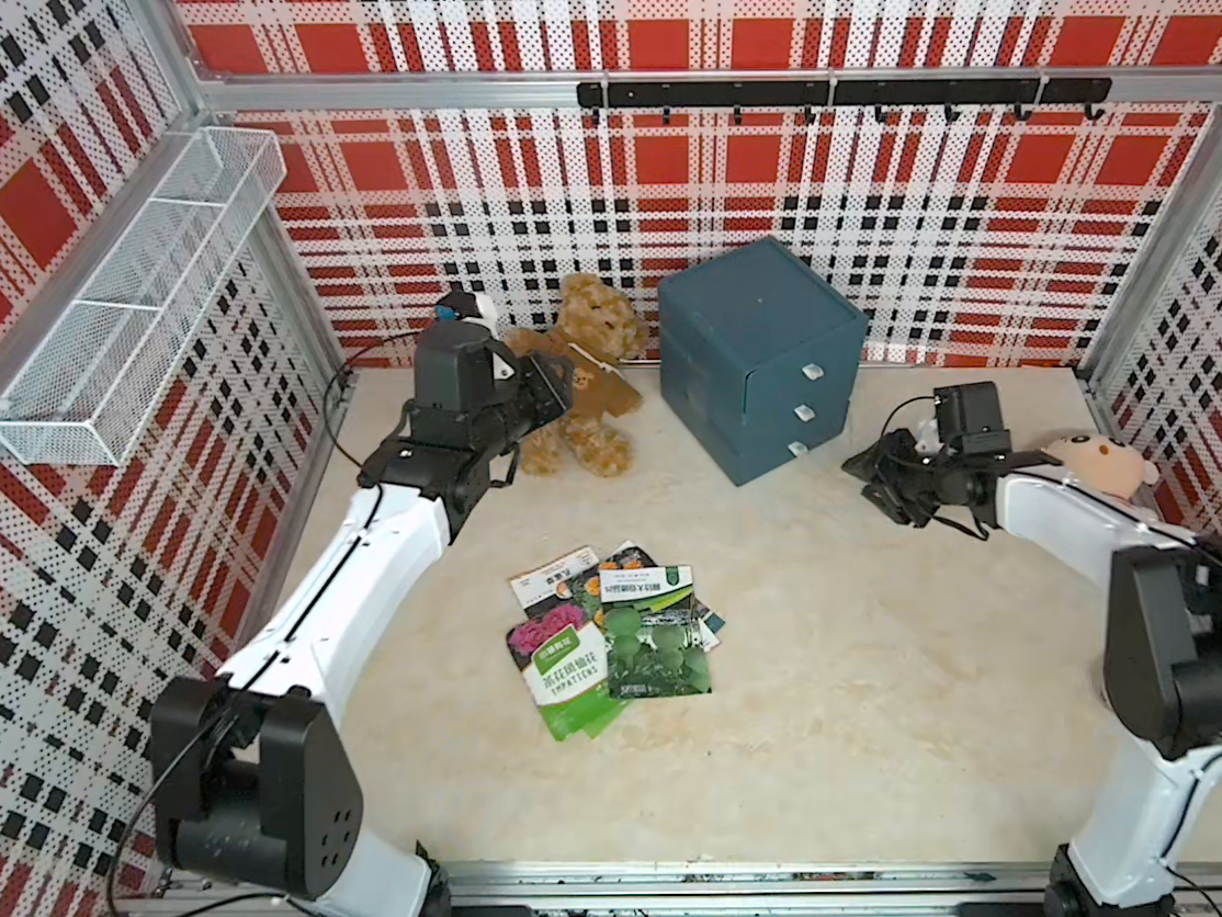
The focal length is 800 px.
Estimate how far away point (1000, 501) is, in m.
0.712
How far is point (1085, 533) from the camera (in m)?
0.608
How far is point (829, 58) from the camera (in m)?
0.912
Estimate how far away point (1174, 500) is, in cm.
110.0
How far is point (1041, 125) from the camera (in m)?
0.987
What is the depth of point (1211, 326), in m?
1.023
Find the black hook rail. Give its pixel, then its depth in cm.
(1093, 94), 90.9 cm
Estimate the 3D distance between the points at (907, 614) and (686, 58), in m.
0.701
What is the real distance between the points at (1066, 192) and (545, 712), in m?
0.922
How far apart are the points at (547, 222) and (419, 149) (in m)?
0.183
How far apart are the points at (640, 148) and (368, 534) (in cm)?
65.0
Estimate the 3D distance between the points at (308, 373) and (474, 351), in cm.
71.8
